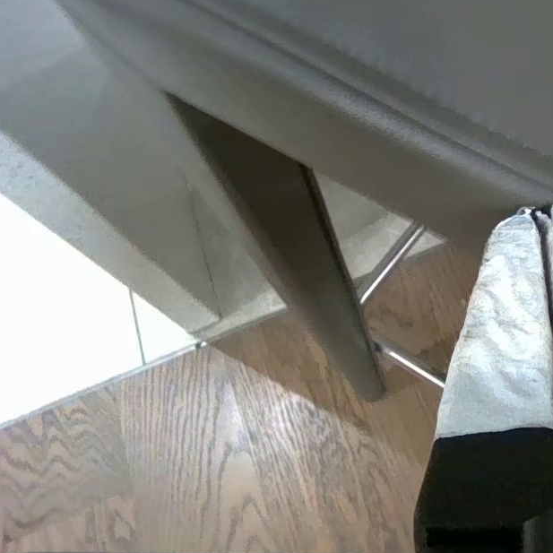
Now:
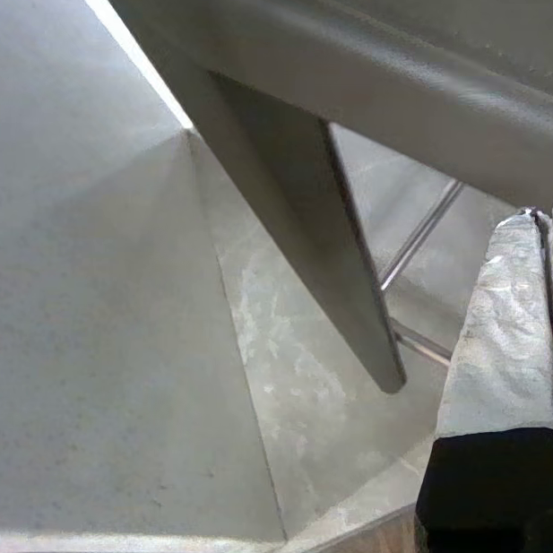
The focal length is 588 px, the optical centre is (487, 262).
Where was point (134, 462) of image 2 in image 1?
[86, 167]
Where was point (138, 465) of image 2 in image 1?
[89, 172]
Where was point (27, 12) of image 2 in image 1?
out of view
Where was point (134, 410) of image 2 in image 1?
[88, 141]
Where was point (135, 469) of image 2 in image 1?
[87, 171]
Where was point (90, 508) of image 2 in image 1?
[50, 158]
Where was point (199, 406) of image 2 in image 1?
[146, 187]
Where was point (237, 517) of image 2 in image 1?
[177, 275]
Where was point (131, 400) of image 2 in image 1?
[85, 132]
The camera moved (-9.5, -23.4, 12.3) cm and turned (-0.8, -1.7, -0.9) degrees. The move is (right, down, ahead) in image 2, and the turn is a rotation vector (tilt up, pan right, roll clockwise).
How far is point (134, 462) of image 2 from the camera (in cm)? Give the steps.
Match in image 1: (86, 167)
Lens distortion: small
Corrected for the turn = (86, 167) rotated by (0.8, 1.7, 0.9) degrees = (112, 154)
Shift in y = 154 - 462 = -308 px
Pixels from centre = 154 - 262 = -108 px
Depth = (focal length * move down - pixels from centre * move ahead) / shift = (588 * (-23.4) - (-108) * 12.3) / (-308) = (-13759.2 - (-1328.4)) / (-308) = -12430.8 / (-308) = 40.4 cm
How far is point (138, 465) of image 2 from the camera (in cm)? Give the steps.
Match in image 1: (89, 172)
Lens distortion: small
Corrected for the turn = (89, 172) rotated by (0.8, 1.7, 0.9) degrees = (115, 159)
Shift in y = 159 - 465 = -306 px
Pixels from centre = 159 - 262 = -103 px
Depth = (focal length * move down - pixels from centre * move ahead) / shift = (588 * (-23.4) - (-103) * 12.3) / (-306) = (-13759.2 - (-1266.9)) / (-306) = -12492.3 / (-306) = 40.8 cm
